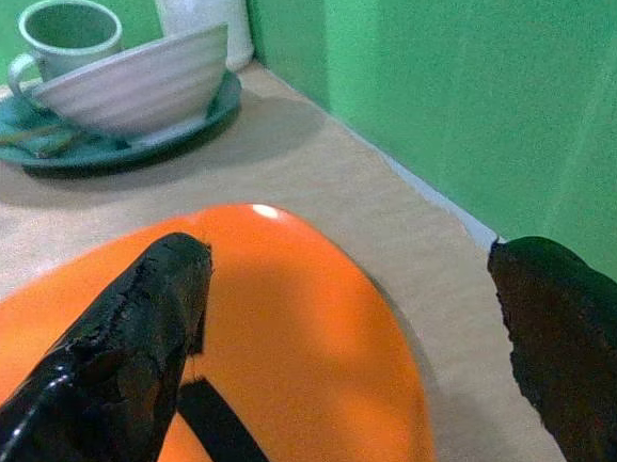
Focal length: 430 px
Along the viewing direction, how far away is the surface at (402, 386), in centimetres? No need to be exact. 18
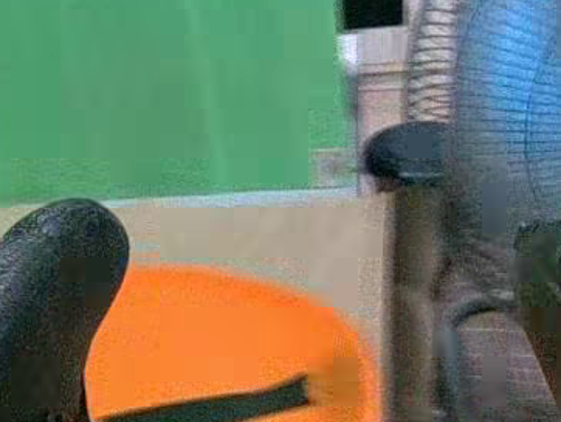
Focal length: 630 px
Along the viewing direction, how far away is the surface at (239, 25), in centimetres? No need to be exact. 39
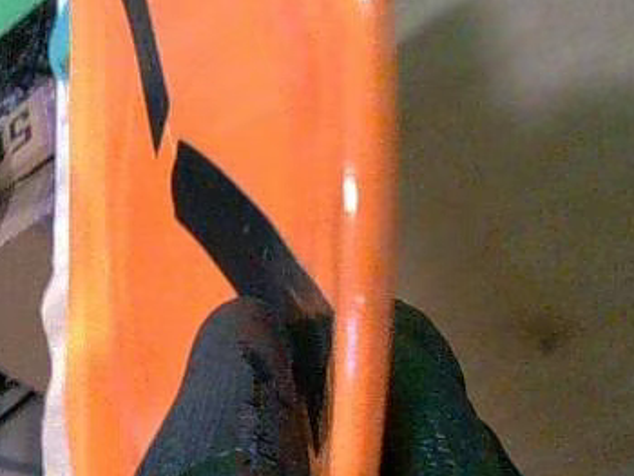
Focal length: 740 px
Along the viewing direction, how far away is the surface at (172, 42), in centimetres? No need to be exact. 15
